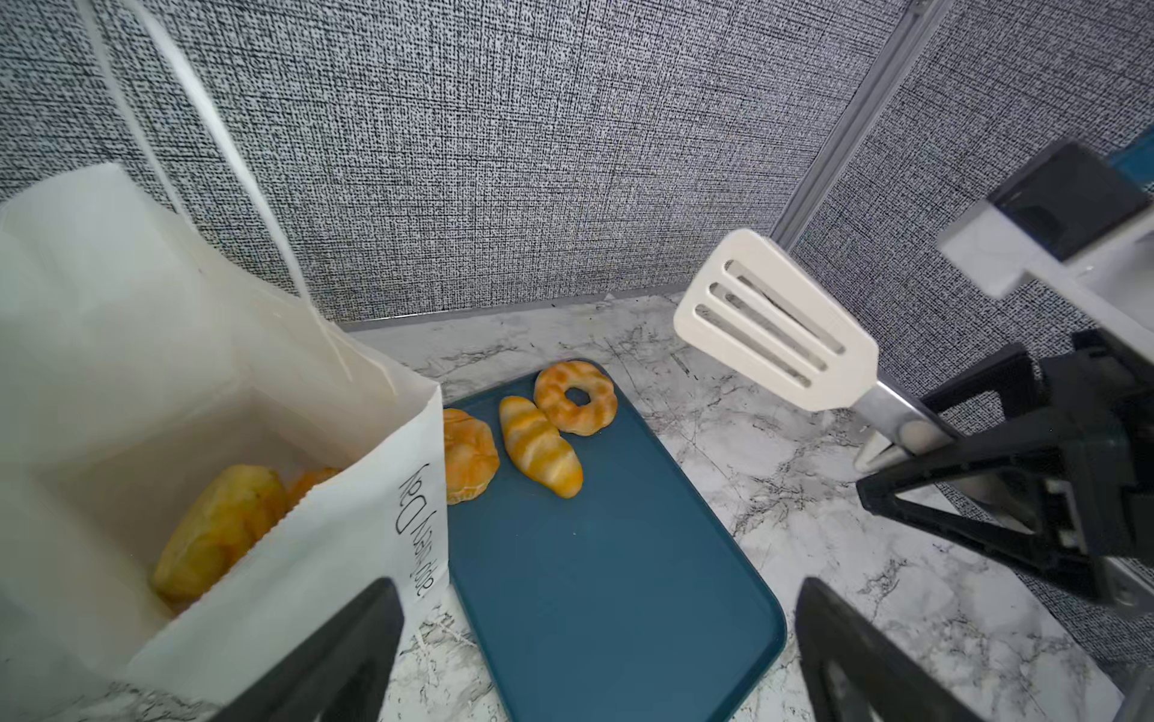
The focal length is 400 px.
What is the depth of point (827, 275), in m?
0.76
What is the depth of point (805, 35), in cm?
53.9
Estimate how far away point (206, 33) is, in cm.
31.7
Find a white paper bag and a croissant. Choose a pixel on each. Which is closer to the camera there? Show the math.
White paper bag: pixel (174, 372), depth ≈ 26.4 cm
Croissant: pixel (543, 455), depth ≈ 42.1 cm
Comparison: 26.4 < 42.1
Closer to the camera: white paper bag
